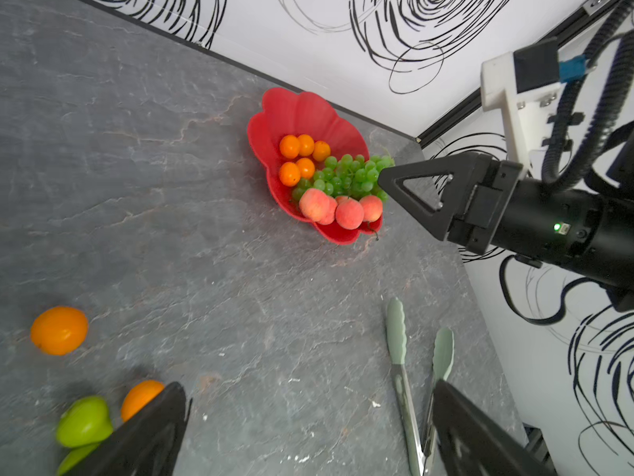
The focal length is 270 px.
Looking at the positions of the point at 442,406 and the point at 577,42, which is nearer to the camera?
the point at 442,406

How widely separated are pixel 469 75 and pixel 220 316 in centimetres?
73.2

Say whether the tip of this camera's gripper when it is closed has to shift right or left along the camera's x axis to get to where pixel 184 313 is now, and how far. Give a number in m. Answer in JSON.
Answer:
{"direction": "left", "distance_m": 0.133}

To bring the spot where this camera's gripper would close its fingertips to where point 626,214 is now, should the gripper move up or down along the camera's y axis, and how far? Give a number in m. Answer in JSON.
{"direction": "up", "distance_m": 0.067}

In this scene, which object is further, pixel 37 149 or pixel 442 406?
pixel 37 149

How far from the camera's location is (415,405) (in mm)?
407

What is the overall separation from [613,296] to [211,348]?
350 mm

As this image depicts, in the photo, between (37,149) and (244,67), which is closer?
(37,149)

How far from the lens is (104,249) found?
9.76 inches

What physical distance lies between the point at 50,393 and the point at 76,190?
16.5 centimetres

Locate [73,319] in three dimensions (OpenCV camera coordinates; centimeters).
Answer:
(-18.7, 5.9, 19.9)

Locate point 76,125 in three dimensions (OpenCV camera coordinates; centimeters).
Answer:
(-25.0, -10.8, 27.1)

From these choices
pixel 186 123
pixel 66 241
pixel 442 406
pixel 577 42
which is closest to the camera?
pixel 442 406

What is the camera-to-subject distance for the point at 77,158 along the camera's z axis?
26.1 centimetres

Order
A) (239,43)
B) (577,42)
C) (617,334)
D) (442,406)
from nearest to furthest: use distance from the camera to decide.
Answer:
(442,406) < (239,43) < (617,334) < (577,42)

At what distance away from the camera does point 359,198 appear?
0.45 m

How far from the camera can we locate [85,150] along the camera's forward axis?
269 millimetres

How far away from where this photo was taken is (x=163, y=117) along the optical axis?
33.2 cm

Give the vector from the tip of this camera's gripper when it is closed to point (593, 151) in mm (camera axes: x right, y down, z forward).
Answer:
(159, -97, 61)

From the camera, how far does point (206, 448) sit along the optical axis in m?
0.24

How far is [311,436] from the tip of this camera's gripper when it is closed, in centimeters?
26.1

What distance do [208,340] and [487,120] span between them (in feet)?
2.59

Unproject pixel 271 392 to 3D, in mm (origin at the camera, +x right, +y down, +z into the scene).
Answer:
(-51, 160, 291)

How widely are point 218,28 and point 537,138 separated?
1.526 feet

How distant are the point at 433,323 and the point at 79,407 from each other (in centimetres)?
51.0

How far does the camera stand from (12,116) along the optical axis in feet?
0.80

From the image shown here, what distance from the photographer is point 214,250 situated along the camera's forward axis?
0.31 m
